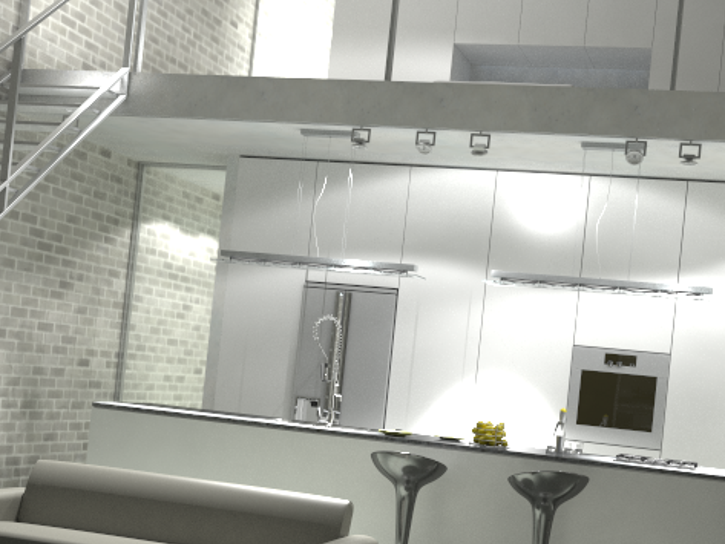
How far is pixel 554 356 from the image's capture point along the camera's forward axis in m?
10.1

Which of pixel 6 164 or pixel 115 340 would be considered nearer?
pixel 6 164

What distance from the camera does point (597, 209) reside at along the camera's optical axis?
33.2 ft

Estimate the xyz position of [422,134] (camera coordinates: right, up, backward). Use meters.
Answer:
(0.40, 0.92, -9.24)

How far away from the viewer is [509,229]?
10303 millimetres

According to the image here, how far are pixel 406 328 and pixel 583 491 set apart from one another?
8.85 feet

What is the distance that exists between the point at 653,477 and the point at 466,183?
3218mm

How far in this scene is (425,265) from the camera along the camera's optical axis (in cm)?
1045

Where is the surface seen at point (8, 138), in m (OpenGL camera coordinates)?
(-2.14, 0.80, -8.20)

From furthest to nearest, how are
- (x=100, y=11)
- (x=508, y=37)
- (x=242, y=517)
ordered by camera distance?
(x=508, y=37)
(x=100, y=11)
(x=242, y=517)

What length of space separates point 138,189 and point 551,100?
4.46 metres

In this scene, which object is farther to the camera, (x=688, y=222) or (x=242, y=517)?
(x=688, y=222)

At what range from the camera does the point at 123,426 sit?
895cm

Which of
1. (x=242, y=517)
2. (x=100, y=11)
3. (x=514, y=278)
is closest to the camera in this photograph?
(x=242, y=517)

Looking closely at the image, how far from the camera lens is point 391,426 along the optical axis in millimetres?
10399

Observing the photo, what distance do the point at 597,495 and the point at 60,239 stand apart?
486cm

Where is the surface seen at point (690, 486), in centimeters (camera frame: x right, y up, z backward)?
(191, -125, -792)

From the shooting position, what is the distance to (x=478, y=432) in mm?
8572

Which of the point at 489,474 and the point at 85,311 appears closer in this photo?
the point at 489,474

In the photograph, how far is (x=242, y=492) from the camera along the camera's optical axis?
694 cm

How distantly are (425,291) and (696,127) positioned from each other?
269 cm

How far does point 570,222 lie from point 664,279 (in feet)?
2.63

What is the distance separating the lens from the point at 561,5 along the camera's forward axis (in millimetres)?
12536
